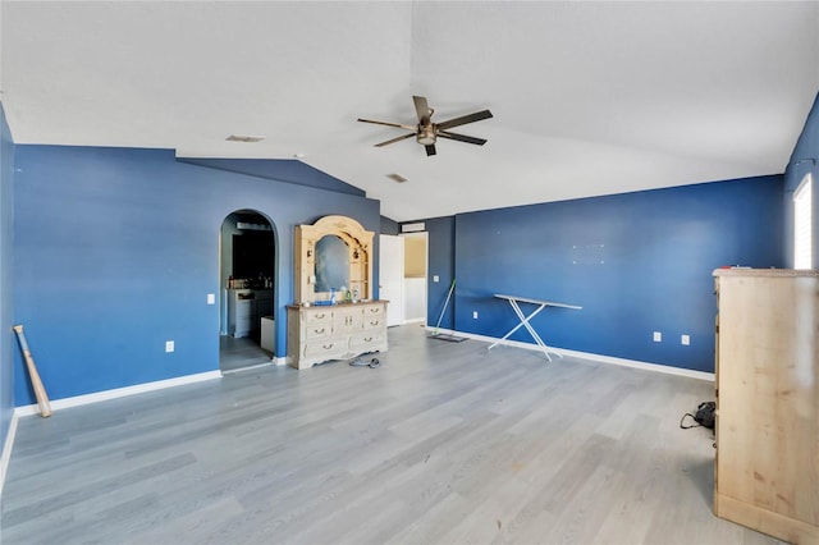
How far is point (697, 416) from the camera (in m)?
2.869
